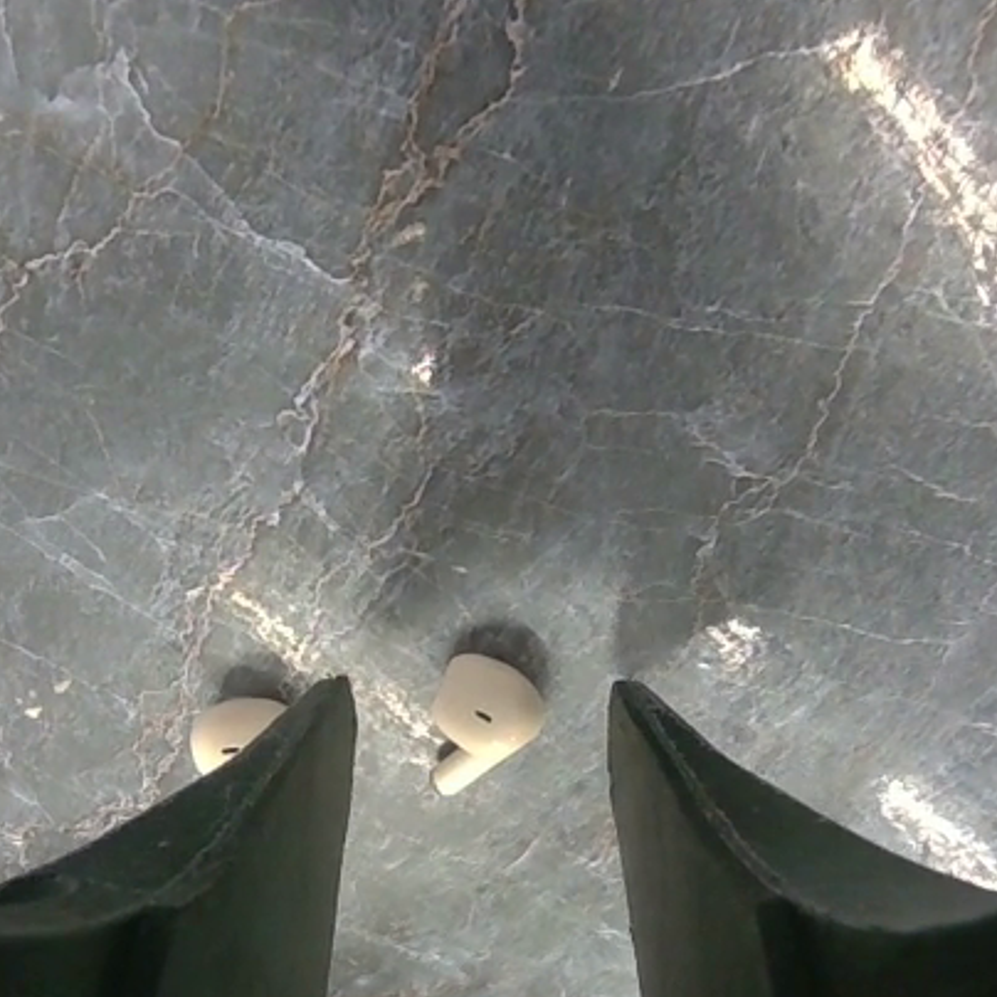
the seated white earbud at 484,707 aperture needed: 0.02 metres
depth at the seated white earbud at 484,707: 0.16 metres
